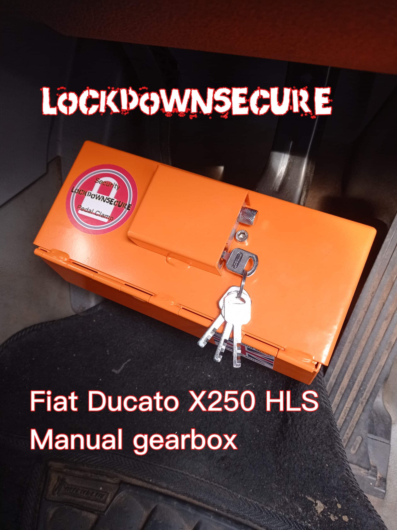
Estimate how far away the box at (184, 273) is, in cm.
46.5
